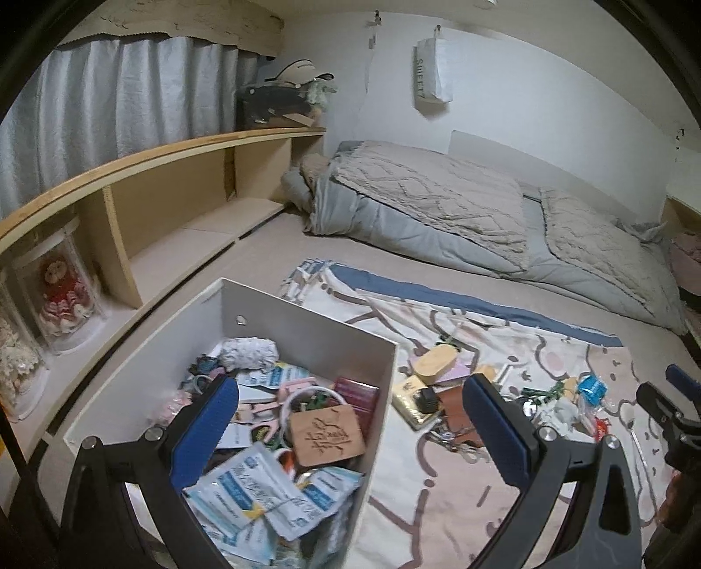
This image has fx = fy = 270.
- the spot at (220, 222) to the fuzzy white ball at (250, 352) straight line: 60 centimeters
- more distant: the spot at (253, 214) or the fuzzy white ball at (250, 352): the spot at (253, 214)
- the white box at (307, 333) distance from viewpoint: 36 centimeters
- the box held crinkled foil sachets at (254, 486) camera distance: 19 centimeters
